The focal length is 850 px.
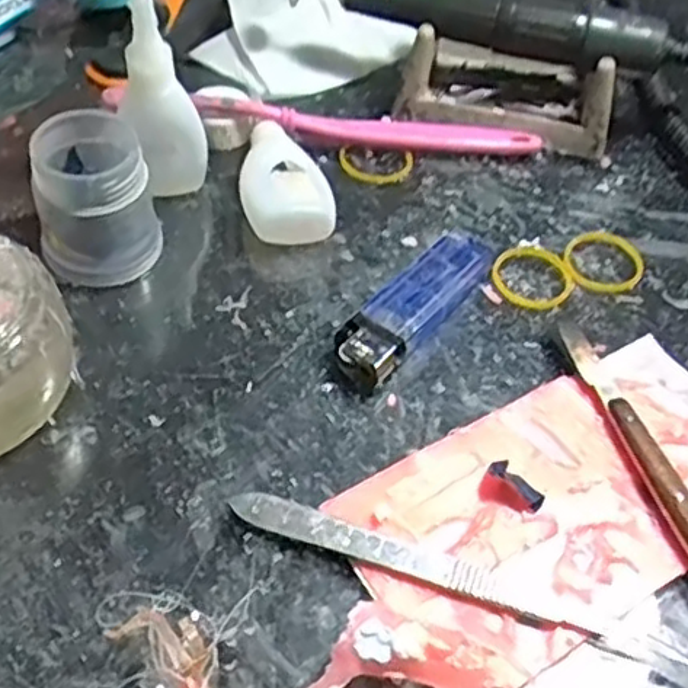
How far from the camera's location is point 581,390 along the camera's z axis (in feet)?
0.971

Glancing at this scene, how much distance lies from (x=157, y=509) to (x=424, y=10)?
0.830ft

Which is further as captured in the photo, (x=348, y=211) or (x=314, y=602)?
(x=348, y=211)

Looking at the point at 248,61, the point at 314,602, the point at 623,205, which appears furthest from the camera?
the point at 248,61

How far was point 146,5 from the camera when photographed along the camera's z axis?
0.302 meters

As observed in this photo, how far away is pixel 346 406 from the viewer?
29.2cm

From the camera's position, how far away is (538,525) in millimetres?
263

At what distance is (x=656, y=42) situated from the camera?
0.369 m

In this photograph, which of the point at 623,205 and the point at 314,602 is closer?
the point at 314,602

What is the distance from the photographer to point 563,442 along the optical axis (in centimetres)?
28.4

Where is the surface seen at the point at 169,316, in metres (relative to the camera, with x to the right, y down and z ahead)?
(-0.065, -0.010, 0.316)

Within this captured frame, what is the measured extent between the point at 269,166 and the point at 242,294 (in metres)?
0.057

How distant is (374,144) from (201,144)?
81 millimetres

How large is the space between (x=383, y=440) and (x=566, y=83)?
0.232 meters

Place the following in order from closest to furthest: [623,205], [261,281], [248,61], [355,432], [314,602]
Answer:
[314,602], [355,432], [261,281], [623,205], [248,61]

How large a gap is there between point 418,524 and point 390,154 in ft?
0.610

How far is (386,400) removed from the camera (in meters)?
0.294

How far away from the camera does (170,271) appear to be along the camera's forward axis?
13.05 inches

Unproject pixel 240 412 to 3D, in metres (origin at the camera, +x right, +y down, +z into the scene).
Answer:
(-0.035, 0.023, 0.289)

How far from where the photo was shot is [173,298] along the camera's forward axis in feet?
1.054

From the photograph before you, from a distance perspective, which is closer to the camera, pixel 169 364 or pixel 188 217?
pixel 169 364

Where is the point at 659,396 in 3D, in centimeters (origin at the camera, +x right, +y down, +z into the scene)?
(11.2, 1.9, 29.9)

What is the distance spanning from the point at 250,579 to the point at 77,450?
0.073m
